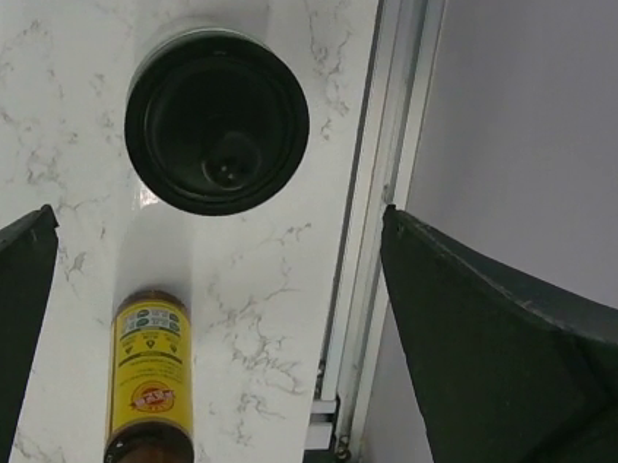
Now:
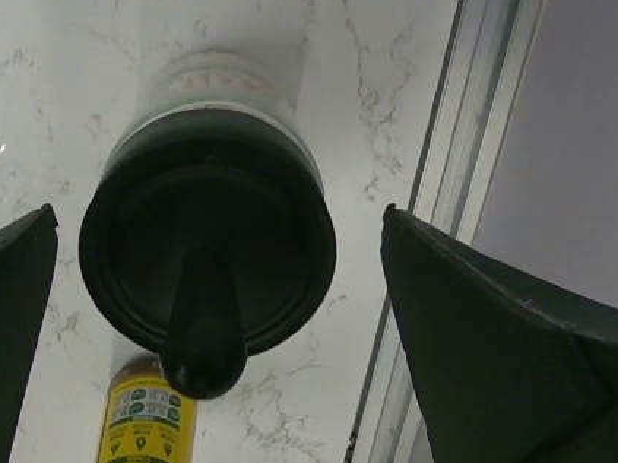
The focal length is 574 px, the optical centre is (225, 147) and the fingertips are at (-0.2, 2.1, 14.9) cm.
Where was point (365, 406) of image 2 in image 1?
[332, 329]
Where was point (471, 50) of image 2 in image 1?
[396, 18]
